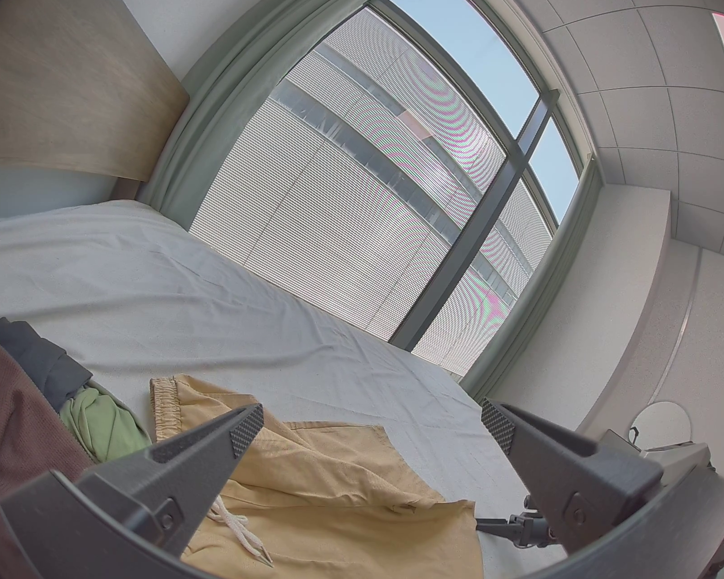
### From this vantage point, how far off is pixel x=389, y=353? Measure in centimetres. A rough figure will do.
113 centimetres

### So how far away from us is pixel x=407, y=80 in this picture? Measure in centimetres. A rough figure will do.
105 centimetres

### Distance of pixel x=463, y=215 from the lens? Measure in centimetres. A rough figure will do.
146 centimetres

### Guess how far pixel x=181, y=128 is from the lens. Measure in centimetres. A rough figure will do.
66 centimetres

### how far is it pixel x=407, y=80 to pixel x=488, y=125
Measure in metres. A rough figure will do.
0.67 metres

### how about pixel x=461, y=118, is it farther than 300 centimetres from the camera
no

